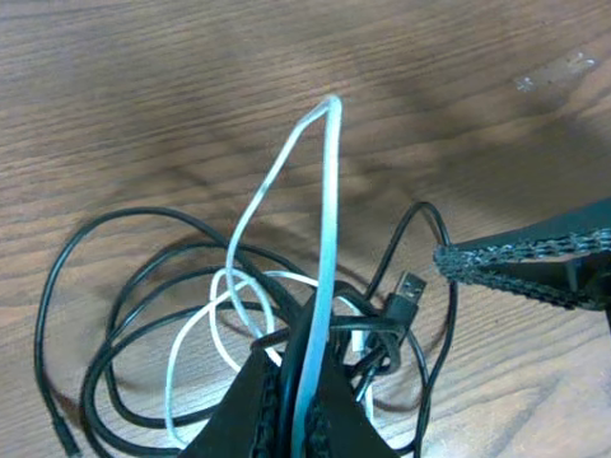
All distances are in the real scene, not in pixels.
| measured distance point (214, 265) to point (175, 127) | 100 millimeters |
| point (465, 401) depth estimate | 298 millimeters |
| point (424, 323) range from camera | 301 millimeters |
| camera depth of point (214, 265) | 278 millimeters |
| distance from point (549, 412) to point (271, 29) | 353 millimeters |
| point (271, 29) distance from lens | 311 millimeters |
